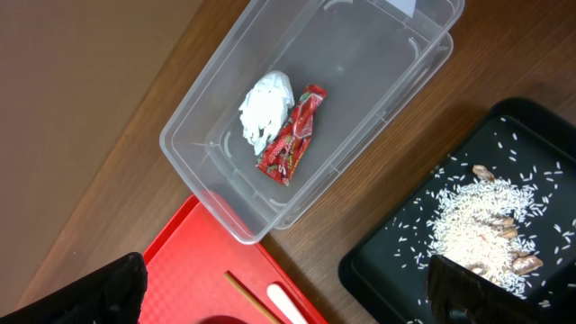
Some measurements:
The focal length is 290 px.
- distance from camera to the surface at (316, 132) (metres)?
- 0.389 m
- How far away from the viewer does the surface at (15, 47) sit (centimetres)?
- 34.9 cm
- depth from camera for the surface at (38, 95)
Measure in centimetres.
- 40.3 cm
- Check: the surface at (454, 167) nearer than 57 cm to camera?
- Yes
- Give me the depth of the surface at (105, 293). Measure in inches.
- 2.9 in
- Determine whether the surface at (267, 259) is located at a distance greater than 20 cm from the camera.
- Yes
